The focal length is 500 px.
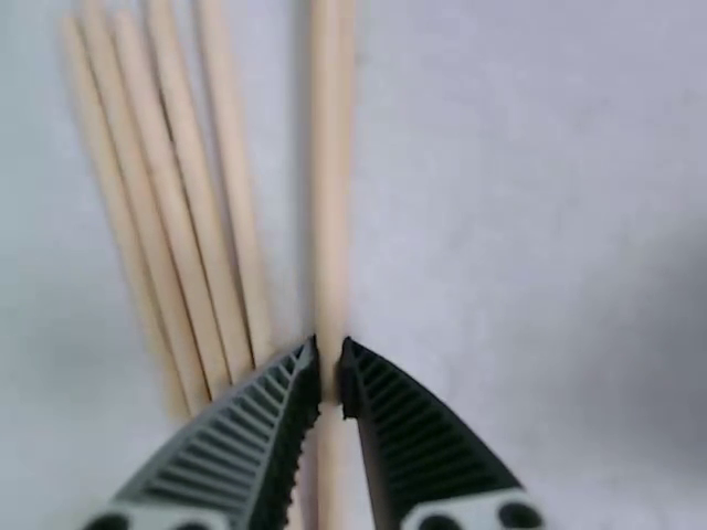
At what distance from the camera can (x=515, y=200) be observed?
11.6 cm

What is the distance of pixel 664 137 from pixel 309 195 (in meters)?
0.080

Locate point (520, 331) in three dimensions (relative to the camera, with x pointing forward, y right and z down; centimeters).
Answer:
(12.9, 4.5, 1.8)

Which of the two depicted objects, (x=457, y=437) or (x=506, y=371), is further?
(x=506, y=371)

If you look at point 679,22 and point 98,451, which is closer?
point 679,22

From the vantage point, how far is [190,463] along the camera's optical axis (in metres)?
0.091

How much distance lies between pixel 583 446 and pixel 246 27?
0.137 meters

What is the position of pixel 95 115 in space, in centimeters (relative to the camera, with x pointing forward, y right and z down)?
(11.2, -5.5, -3.2)

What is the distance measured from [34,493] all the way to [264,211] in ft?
0.398

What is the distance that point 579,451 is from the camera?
0.141 meters

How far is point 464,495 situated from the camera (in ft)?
0.277

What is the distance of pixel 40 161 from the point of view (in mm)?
116

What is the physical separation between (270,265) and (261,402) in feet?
0.122

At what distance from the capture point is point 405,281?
12.5 cm

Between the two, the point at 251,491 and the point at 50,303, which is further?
the point at 50,303

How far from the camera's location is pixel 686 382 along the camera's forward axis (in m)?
0.129

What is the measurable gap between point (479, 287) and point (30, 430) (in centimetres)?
13.6

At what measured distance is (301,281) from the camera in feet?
0.433

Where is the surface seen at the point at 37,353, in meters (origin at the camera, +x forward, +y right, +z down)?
(0.137, -0.084, 0.025)

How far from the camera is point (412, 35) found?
10.3 cm

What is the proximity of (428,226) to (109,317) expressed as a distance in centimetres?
8.6
